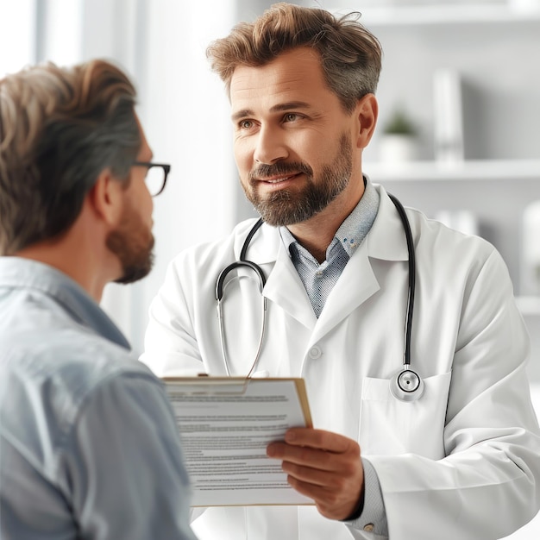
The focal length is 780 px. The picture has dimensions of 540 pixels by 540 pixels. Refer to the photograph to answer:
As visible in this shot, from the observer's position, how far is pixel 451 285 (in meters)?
1.57

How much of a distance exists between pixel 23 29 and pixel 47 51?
0.10 m

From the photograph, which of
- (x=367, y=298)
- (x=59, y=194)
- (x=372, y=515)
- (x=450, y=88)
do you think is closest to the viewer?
(x=59, y=194)

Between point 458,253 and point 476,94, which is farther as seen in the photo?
point 476,94

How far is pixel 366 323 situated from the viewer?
1561 mm

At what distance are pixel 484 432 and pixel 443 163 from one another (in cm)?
163

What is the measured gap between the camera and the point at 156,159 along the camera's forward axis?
282 centimetres

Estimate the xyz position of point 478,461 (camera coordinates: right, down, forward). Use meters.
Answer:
(0.37, 0.34, 1.38)

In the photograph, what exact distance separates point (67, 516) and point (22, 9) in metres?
1.78

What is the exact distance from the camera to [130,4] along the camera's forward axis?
2.71 meters

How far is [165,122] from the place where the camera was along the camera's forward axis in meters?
2.84

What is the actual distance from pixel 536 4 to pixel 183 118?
4.41 feet

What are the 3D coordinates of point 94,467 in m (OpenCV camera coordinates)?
(-0.15, 0.17, 0.69)

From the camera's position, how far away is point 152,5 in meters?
2.85

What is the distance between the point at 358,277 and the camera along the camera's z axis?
1.59 metres

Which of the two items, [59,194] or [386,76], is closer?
[59,194]

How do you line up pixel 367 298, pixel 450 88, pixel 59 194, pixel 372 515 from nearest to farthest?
pixel 59 194
pixel 372 515
pixel 367 298
pixel 450 88

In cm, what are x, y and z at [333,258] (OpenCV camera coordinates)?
(14, -2, 168)

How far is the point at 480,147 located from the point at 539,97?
0.92 ft

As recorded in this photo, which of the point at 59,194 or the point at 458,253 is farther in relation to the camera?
the point at 458,253

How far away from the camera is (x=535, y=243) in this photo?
284 centimetres

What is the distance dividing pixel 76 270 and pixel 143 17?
7.15ft

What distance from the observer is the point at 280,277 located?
163 cm
